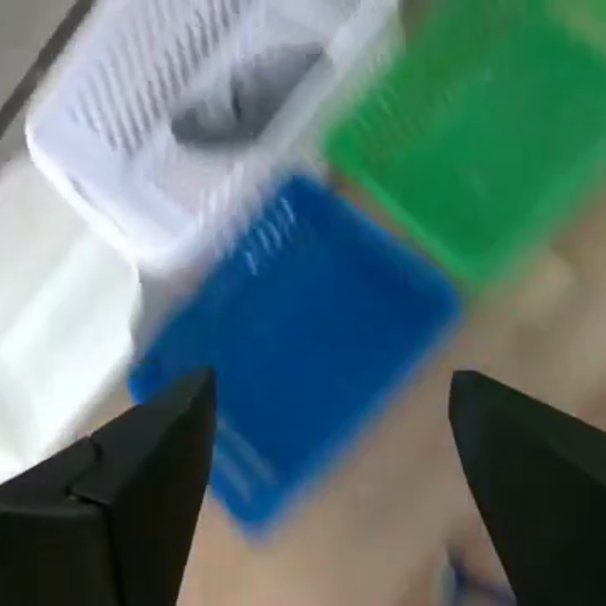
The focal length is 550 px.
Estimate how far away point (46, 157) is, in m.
0.311
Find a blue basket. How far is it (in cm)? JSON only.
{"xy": [322, 310], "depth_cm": 32.2}
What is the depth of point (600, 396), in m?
0.265
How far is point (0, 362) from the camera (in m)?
0.407
